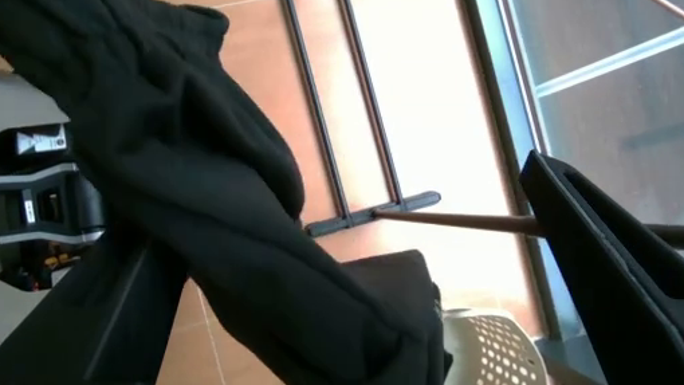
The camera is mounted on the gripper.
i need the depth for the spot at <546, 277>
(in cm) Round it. 132 cm
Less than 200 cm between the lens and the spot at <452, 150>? Yes
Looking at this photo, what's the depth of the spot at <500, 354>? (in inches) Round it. 46 in
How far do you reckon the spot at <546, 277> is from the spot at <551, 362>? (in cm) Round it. 24 cm
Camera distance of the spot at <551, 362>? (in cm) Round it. 123 cm
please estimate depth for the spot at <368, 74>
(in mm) 1267 mm
